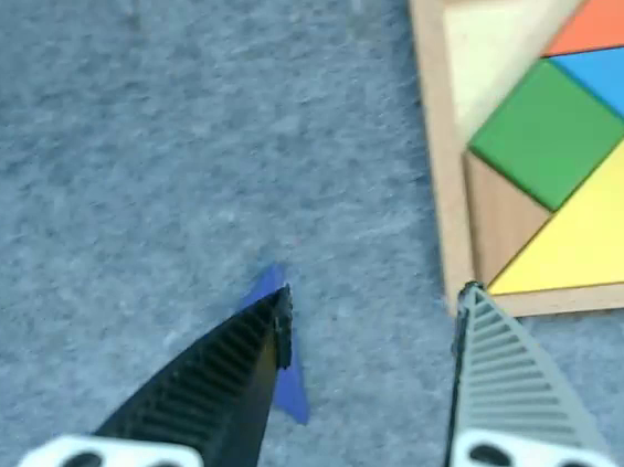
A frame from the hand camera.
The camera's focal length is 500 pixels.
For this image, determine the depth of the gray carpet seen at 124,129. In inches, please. About 7.0in.
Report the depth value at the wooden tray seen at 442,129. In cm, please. About 16.2cm.
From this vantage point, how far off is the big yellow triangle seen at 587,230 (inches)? About 6.4in.
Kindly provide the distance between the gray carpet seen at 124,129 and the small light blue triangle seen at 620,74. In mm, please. About 163mm.
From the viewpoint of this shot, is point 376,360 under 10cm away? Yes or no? No.
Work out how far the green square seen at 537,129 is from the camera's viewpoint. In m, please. About 0.158m.
